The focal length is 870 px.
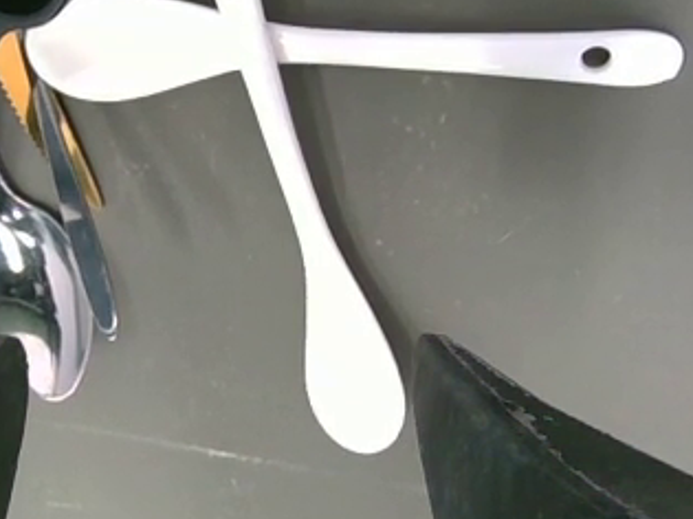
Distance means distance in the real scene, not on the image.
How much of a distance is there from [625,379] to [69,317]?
0.441 ft

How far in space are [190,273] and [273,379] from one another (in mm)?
36

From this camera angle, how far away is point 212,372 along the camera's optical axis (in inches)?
9.15

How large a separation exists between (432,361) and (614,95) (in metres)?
0.06

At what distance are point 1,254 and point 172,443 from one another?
0.08 metres

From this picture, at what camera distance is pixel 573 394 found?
204 mm

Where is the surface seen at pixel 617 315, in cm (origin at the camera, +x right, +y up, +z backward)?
(5.6, -1.2, -19.0)

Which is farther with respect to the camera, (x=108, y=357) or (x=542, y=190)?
(x=108, y=357)

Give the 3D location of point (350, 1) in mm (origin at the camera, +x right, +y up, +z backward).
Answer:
(1, 51, -170)

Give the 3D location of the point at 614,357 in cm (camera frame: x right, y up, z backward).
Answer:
(5.7, -2.1, -19.6)

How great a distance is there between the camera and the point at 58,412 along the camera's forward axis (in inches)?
10.25

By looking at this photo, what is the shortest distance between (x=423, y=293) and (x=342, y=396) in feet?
0.11

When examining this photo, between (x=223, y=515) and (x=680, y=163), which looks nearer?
(x=680, y=163)

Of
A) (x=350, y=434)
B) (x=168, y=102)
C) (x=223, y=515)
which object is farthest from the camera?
(x=223, y=515)

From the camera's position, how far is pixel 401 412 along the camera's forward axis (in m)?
0.21

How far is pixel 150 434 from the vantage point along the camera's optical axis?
25.2 centimetres

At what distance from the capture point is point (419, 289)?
0.20 meters

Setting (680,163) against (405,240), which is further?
(405,240)

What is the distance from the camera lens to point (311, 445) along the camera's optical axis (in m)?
0.24

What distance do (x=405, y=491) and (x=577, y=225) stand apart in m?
0.09

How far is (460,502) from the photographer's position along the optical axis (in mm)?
123

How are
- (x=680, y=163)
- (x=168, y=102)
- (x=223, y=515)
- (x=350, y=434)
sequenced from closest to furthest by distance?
(x=680, y=163)
(x=168, y=102)
(x=350, y=434)
(x=223, y=515)

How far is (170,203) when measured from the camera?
0.680 ft
